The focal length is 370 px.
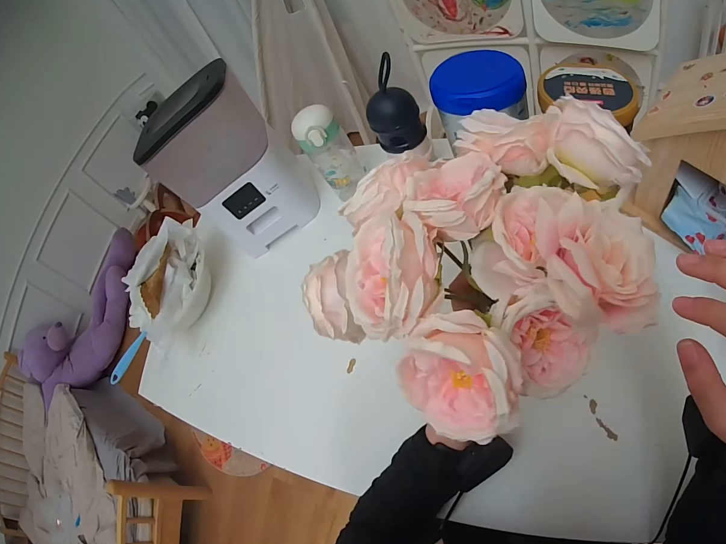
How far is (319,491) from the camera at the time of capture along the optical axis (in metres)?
1.23

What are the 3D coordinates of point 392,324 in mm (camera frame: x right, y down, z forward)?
(16, 29, 199)

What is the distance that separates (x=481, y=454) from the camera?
30.9 cm

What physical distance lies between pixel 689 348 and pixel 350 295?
7.82 inches

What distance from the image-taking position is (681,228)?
323 millimetres

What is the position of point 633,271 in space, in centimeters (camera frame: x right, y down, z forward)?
(14.2, -0.4, 15.8)

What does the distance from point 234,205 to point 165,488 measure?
1.55 m

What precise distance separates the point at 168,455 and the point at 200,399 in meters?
1.49

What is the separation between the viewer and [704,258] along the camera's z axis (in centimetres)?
11.1

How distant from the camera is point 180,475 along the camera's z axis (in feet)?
5.03

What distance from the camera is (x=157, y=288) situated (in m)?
0.60

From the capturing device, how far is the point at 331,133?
1.747ft

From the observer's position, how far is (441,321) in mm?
191

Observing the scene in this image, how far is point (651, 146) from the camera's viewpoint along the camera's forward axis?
1.012 feet

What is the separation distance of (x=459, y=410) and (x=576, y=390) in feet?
0.80

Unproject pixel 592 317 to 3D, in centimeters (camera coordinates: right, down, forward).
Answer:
(11.1, 2.1, 15.4)
